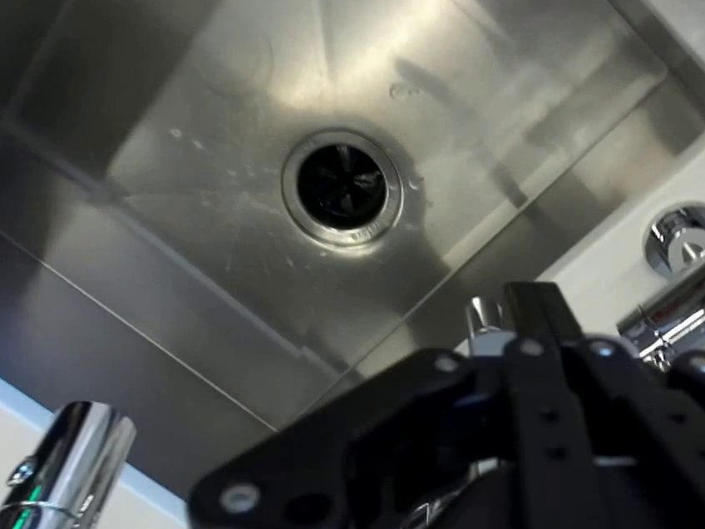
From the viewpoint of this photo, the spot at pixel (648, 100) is 19.8 in away.
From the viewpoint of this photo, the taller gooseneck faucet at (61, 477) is 8.1 in away.
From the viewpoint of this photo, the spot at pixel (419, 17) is 20.2 in away.
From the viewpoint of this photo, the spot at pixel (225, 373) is 28.3 in away.
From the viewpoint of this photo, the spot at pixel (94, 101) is 23.6 in away.
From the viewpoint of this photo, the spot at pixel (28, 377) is 23.6 in away.
